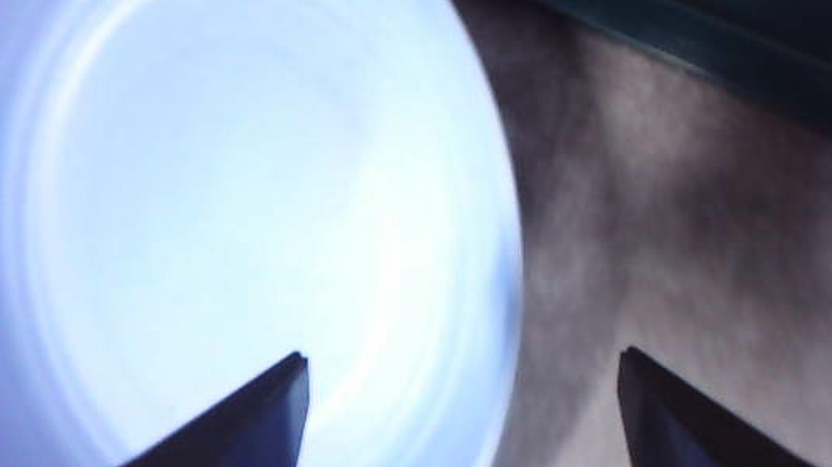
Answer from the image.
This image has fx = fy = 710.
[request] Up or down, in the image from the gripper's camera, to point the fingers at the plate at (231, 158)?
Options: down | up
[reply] up
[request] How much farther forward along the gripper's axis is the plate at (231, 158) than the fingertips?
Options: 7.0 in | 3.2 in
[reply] 3.2 in
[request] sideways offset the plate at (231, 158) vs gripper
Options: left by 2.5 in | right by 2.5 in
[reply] left by 2.5 in
